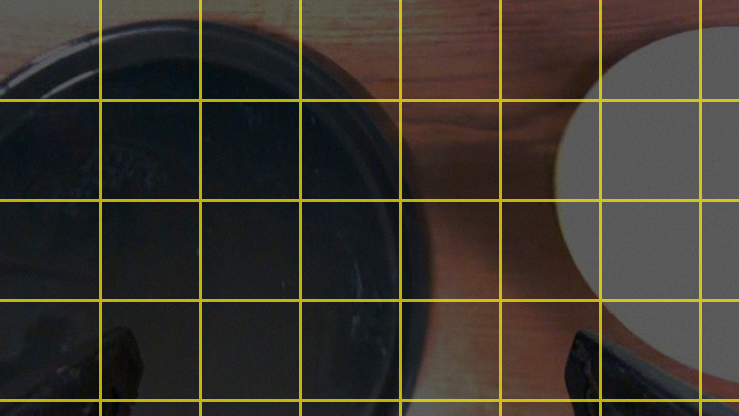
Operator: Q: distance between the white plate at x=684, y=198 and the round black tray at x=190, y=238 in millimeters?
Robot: 299 millimetres
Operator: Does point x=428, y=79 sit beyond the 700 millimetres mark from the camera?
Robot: no
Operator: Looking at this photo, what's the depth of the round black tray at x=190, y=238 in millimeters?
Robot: 274 millimetres
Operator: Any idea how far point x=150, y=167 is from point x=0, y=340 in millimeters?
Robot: 147 millimetres
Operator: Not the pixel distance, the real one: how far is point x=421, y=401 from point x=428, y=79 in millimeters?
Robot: 201 millimetres
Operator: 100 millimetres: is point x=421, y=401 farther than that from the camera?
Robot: yes
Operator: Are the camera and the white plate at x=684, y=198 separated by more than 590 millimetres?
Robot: no
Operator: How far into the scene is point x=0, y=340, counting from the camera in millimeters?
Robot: 268 millimetres
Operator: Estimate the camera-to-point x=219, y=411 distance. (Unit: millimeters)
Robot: 248 millimetres
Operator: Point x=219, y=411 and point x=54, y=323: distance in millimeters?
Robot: 126 millimetres
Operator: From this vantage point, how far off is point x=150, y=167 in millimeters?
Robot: 287 millimetres
